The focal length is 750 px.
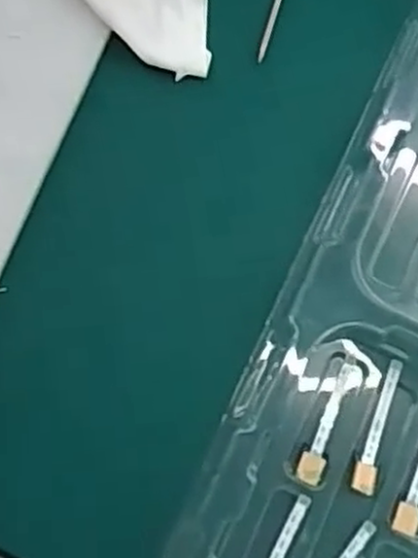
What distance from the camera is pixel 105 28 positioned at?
1.205 ft

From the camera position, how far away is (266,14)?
15.10 inches

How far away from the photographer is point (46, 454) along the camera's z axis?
0.355m

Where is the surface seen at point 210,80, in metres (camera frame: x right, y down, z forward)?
(0.001, -0.104, 0.378)

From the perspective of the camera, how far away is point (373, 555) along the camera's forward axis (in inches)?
13.90

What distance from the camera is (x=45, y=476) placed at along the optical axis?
0.354 meters

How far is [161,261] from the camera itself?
1.205 ft

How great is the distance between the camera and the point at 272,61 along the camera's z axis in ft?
1.248

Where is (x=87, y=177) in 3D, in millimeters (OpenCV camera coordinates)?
(-60, -51, 365)

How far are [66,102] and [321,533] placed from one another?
0.767ft

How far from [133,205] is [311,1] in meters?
0.146

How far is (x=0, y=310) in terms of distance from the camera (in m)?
0.358

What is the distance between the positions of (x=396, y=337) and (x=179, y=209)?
0.117 meters

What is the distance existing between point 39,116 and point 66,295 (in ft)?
0.295

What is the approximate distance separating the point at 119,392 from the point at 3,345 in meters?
0.059

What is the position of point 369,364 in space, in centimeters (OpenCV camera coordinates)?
(7.3, 3.7, 35.5)

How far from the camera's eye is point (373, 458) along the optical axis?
1.168 ft

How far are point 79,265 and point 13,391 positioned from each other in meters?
0.065
